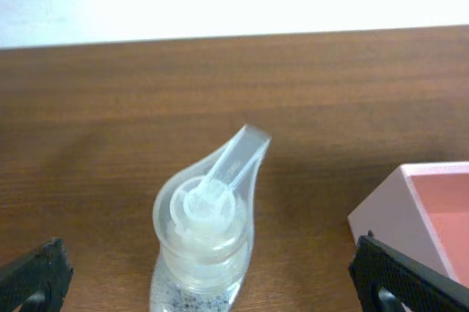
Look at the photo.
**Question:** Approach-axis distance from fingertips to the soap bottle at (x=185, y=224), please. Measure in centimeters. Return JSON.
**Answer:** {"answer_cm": 0.8}

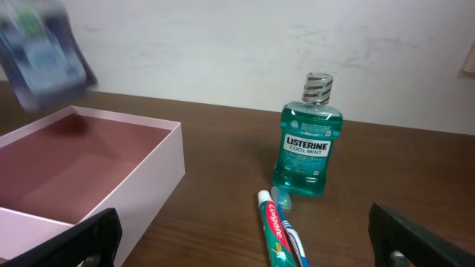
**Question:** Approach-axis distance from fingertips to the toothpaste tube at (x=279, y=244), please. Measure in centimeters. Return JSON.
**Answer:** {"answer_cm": 11.7}

